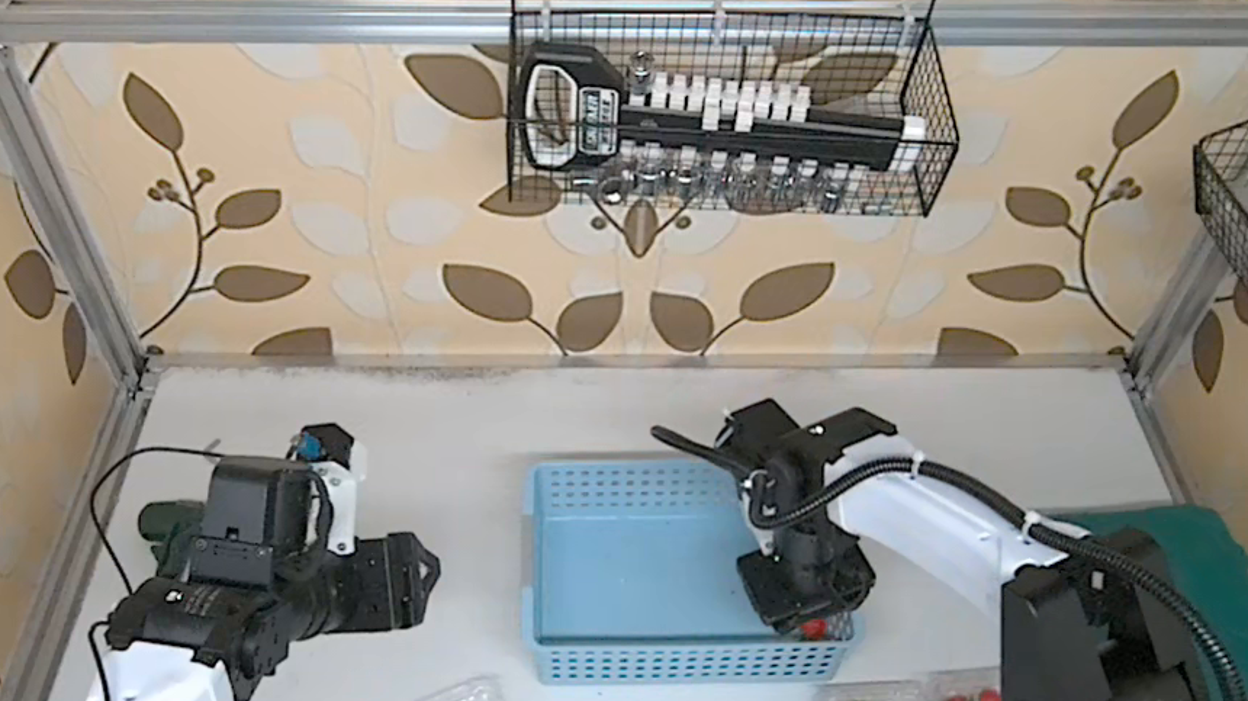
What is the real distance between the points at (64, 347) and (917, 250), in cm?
92.9
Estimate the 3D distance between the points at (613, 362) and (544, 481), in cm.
28.2
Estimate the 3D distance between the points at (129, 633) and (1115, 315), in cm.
112.2
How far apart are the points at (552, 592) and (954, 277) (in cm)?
57.3
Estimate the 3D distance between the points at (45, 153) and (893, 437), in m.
0.86
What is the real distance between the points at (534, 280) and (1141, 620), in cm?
76.8
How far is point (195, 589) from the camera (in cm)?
59.6
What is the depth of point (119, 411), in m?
1.26
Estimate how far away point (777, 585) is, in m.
0.90
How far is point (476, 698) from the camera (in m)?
0.95
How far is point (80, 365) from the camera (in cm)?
120.9
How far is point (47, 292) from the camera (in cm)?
114.3
